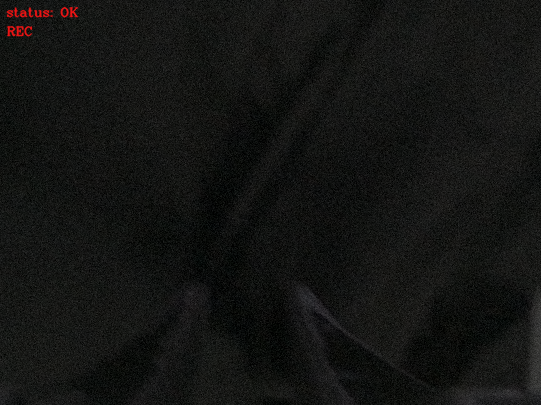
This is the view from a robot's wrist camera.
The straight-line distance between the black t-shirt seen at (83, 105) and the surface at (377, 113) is 8.3 cm.
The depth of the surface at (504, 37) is 17.1 cm.
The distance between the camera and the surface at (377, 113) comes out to 15.9 cm.
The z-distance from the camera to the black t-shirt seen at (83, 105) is 13.3 cm.
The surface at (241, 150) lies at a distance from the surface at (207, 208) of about 2.0 cm.
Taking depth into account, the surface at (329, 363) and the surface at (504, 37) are 12.9 cm apart.
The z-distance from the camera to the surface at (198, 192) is 15.5 cm.
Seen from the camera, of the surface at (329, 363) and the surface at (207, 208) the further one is the surface at (207, 208).
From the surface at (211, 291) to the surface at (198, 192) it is 2.9 cm.
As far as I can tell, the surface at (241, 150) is 15.8 cm from the camera.
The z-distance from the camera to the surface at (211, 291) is 15.2 cm.
